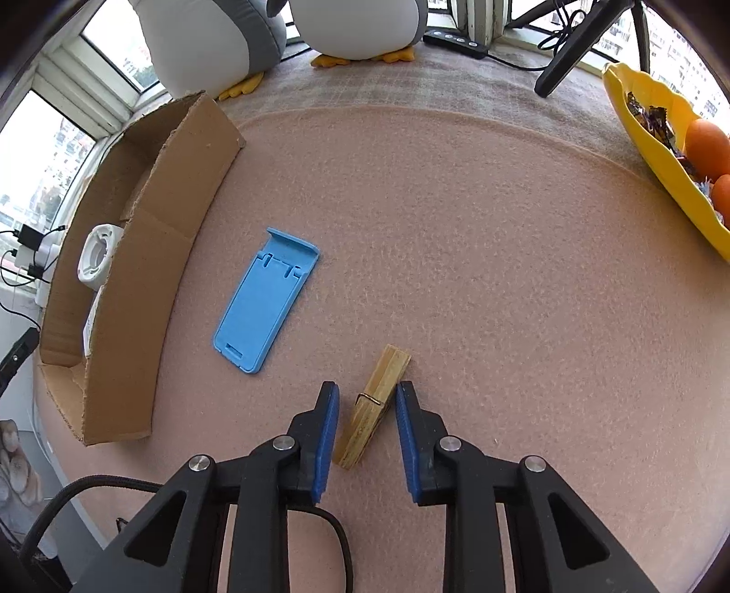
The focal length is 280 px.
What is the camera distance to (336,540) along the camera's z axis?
0.116 metres

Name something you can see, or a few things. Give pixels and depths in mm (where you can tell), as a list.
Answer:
- yellow fruit bowl [648, 137]
- counter [456, 228]: 136 mm
- wooden clothespin [372, 403]: 116 mm
- blue phone stand [264, 301]: 145 mm

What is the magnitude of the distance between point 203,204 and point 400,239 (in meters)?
0.143

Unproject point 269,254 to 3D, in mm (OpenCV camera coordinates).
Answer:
(-56, -36, 153)

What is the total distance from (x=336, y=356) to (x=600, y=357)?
139 millimetres

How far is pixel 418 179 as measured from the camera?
0.146m

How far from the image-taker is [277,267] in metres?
0.147

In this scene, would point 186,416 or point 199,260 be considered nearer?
point 186,416

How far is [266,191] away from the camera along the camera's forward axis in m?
0.167

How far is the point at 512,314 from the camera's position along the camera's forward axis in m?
0.122

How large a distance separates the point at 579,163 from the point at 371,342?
0.183 meters

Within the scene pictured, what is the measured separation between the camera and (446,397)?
122mm

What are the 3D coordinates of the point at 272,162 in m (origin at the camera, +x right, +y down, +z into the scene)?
(-0.067, -0.111, 0.173)

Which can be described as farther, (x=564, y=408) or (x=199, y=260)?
(x=199, y=260)

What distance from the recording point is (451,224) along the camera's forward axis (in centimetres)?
13.7

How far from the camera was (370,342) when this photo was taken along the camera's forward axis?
5.26 inches

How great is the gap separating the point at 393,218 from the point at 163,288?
153mm
